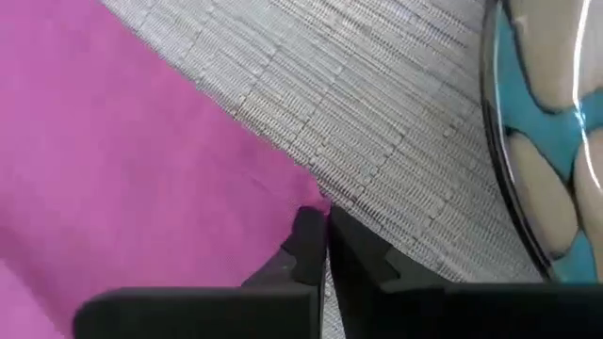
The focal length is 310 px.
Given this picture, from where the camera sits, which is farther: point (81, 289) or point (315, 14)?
point (81, 289)

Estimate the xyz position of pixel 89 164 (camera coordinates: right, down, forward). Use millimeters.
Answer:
(-87, -3, 127)

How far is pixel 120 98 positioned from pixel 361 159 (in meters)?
0.099

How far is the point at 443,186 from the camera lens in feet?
0.325

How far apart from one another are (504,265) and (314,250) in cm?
6.7

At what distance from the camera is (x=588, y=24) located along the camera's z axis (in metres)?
0.081

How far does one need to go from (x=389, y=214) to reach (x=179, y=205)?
0.079 meters

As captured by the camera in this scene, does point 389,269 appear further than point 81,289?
No

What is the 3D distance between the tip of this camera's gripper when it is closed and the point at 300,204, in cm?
1.2

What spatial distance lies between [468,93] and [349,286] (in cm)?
7.0

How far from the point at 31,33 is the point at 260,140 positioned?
0.112m

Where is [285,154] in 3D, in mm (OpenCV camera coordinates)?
(-4, -6, 110)

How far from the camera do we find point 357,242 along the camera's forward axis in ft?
0.253

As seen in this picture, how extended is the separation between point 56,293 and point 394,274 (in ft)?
0.488

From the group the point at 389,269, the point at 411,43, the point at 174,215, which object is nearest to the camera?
the point at 389,269

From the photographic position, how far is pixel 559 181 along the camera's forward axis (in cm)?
8.3

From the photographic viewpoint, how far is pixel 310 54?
106 mm

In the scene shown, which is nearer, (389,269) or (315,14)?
(389,269)

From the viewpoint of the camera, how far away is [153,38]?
0.119 metres

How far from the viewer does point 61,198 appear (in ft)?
0.427

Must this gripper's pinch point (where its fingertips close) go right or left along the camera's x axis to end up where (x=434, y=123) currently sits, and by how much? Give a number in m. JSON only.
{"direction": "right", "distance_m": 0.034}

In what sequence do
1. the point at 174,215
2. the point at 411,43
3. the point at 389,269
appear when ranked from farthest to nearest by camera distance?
the point at 174,215
the point at 411,43
the point at 389,269

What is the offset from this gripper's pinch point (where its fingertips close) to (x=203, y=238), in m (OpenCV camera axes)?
(-0.047, 0.008, 0.009)

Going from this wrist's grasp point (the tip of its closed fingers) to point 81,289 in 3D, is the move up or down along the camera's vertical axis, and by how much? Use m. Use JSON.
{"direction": "down", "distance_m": 0.033}

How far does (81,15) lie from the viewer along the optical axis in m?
0.125

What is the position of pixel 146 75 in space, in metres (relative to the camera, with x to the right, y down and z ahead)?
(-0.060, -0.038, 0.120)

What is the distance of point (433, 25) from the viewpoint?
0.098 metres
